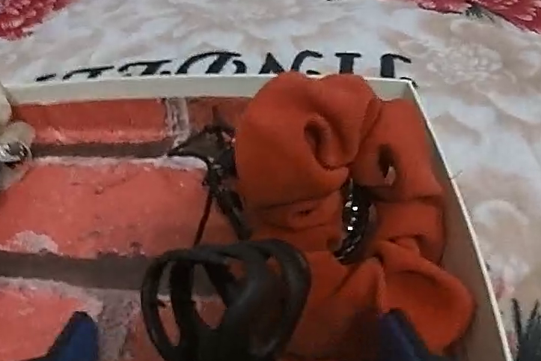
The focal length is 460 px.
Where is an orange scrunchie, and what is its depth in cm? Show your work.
Position in the image: (307, 136)
Edge pixels: (309, 78), (376, 320)
Apparent span = √((376 - 309)² + (320 - 78)²) = 251 px
Physical span ≈ 7.6 cm
Distance from the camera = focal length × physical span / apparent span = 460 × 7.6 / 251 = 13.9 cm
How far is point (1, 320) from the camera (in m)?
0.157
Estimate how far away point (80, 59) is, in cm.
34.0
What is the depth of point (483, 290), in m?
0.121
